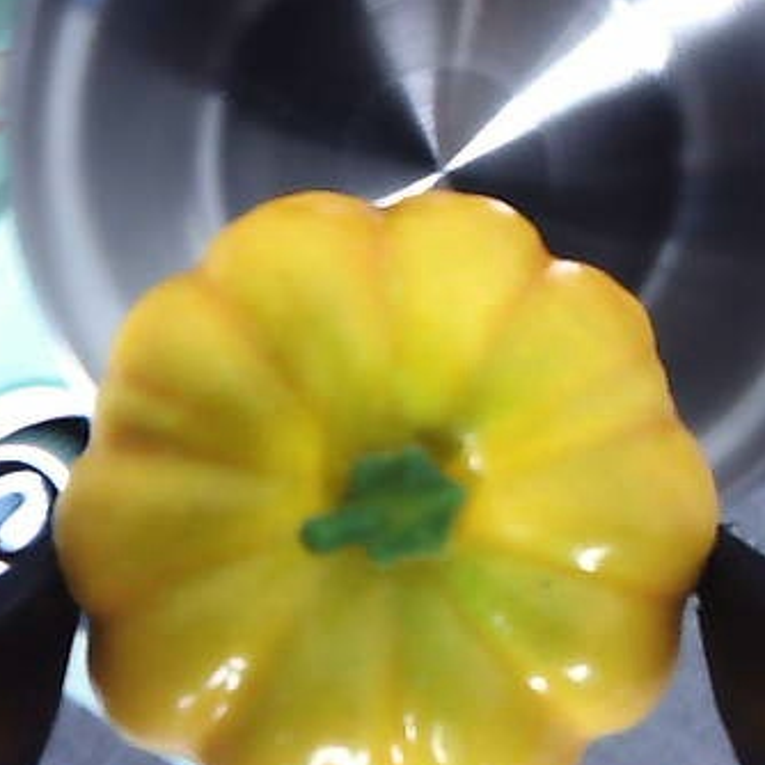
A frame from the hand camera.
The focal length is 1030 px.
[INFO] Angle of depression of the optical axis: 82°
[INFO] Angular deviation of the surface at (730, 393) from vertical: 31°
